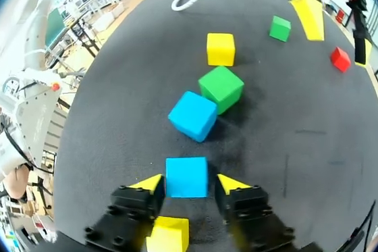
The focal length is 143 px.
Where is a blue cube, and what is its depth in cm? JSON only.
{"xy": [187, 175], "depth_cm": 9.8}
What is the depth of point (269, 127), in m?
0.131
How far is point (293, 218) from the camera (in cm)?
9.4
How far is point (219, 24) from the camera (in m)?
0.198
